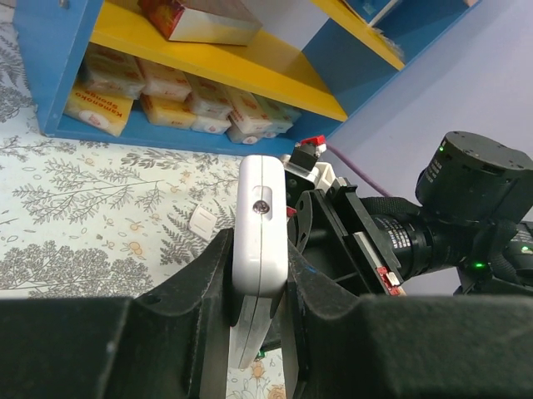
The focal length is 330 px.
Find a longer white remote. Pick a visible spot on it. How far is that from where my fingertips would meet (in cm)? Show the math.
Where the fingertips would meet: at (257, 242), depth ≈ 14.9 cm
Longer white remote: at (260, 273), depth ≈ 9.5 cm
Forward = object depth − fingertip depth = 9.5 − 14.9 = -5.4 cm
Right of the fingertips ≈ 0.1 cm
Down from the fingertips ≈ 0.3 cm
Distance = √(forward² + right² + down²) = √((-5.4)² + 0.1² + 0.3²) = 5.4 cm
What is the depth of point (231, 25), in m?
0.425
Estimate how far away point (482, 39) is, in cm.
62.3
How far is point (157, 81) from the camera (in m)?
0.441
